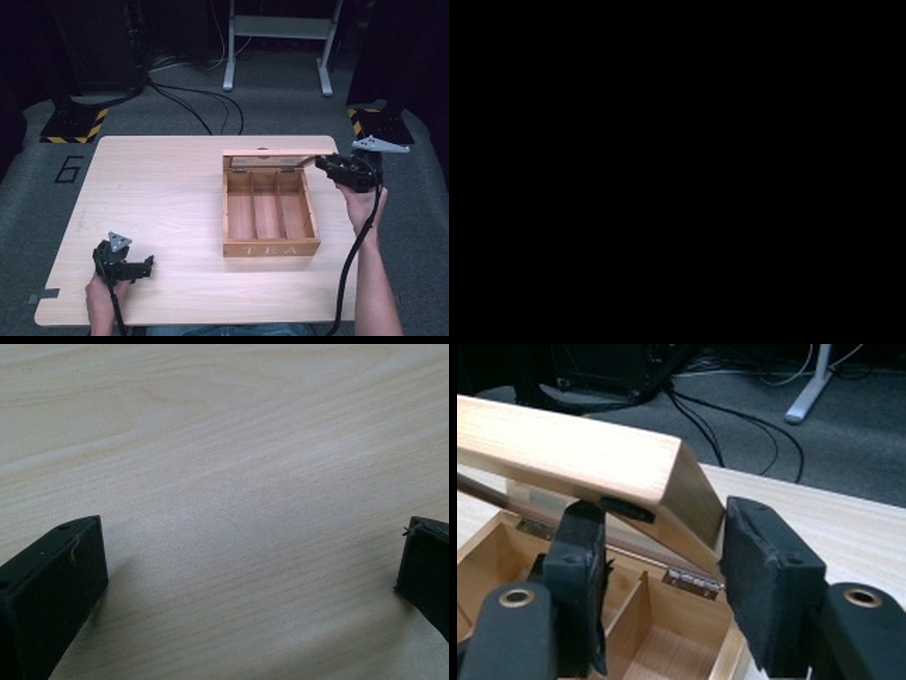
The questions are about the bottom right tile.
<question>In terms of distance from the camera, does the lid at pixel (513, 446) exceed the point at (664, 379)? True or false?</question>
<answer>false</answer>
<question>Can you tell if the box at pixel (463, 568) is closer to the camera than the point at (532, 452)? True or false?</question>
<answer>false</answer>
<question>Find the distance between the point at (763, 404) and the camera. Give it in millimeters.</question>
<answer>1817 millimeters</answer>
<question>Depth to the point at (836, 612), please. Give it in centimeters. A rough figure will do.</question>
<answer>7 centimeters</answer>
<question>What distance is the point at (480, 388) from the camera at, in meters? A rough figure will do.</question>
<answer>1.73 meters</answer>
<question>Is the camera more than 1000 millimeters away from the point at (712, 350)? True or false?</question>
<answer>true</answer>
